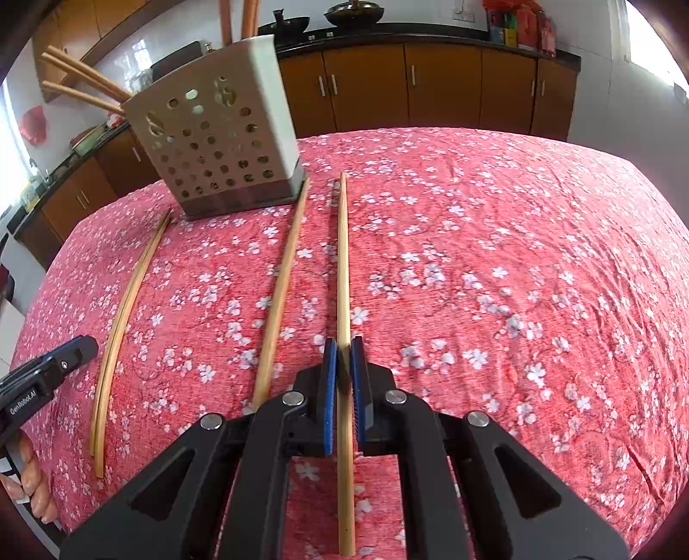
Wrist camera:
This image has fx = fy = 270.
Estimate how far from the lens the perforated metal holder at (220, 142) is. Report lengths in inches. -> Approx. 7 in.
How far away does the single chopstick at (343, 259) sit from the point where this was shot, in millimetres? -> Approx. 160 mm.
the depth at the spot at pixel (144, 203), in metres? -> Approx. 0.29 m.
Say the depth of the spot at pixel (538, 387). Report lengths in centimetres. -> Approx. 10 cm.
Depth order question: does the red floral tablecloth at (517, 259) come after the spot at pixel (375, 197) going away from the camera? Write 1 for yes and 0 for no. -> 0
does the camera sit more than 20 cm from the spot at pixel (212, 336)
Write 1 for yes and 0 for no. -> 0
